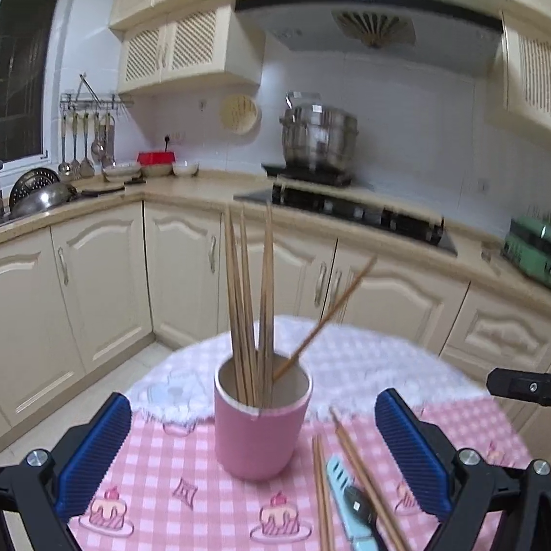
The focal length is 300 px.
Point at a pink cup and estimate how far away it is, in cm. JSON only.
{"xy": [255, 442], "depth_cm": 22.3}
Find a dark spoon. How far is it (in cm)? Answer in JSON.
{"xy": [361, 507], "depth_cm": 22.4}
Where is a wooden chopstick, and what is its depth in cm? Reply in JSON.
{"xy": [288, 364], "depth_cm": 26.2}
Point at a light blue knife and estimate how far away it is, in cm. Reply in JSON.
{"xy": [364, 538], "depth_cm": 19.8}
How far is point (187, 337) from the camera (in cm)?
136.9
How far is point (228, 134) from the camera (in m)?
1.416
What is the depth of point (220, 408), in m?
0.230
